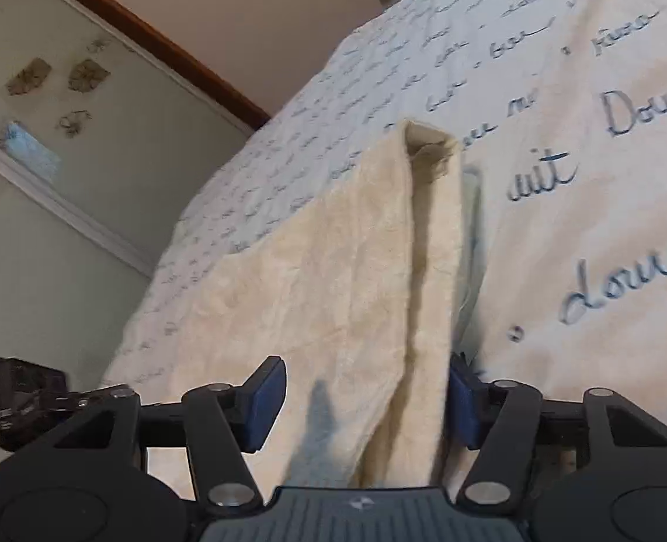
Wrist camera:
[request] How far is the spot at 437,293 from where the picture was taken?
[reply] about 0.144 meters
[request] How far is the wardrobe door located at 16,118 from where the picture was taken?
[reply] about 1.108 meters
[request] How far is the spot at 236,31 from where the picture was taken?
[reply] about 1.513 meters
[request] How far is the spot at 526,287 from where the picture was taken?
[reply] about 0.137 meters
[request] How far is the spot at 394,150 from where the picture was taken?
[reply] about 0.186 meters
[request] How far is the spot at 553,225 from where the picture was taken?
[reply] about 0.140 meters
